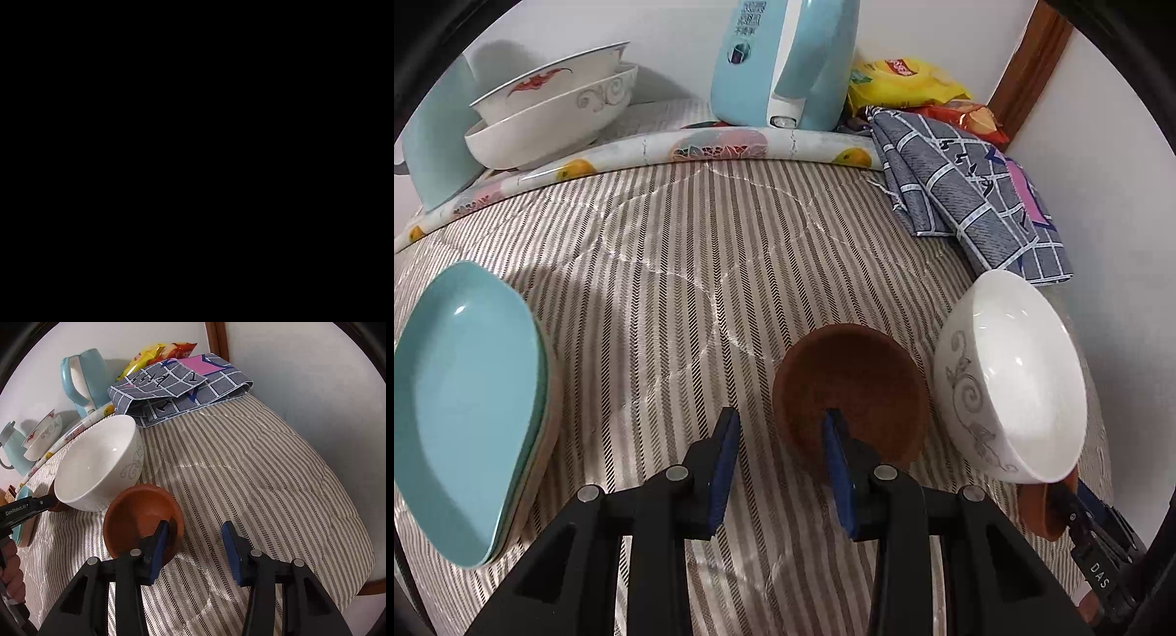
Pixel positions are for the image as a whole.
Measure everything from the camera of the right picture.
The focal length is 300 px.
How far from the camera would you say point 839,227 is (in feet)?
0.686

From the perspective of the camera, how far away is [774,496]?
12.4 centimetres

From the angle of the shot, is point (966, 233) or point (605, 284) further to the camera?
point (966, 233)

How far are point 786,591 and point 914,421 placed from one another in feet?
0.328

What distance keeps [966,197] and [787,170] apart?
0.491 feet

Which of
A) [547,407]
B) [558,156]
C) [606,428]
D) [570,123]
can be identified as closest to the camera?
[547,407]

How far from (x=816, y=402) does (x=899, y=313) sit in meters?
0.090

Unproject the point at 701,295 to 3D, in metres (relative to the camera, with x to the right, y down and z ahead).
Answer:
(-0.044, -0.025, 0.161)

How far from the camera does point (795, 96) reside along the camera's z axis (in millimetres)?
197

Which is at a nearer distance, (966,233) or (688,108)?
(966,233)

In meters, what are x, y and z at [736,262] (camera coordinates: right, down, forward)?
(-0.026, -0.046, 0.176)

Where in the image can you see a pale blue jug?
[433, 147]

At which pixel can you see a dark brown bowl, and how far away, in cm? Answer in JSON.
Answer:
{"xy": [858, 387], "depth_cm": 13.8}

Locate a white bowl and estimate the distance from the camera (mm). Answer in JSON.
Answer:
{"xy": [1015, 376], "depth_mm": 155}

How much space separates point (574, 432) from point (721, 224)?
0.505ft

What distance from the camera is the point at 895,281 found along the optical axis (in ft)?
0.639

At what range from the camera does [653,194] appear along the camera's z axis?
0.190m

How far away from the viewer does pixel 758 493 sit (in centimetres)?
12.3

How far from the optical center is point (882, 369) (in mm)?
136

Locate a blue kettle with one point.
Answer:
(786, 63)

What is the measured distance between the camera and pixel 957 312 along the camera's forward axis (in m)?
0.130
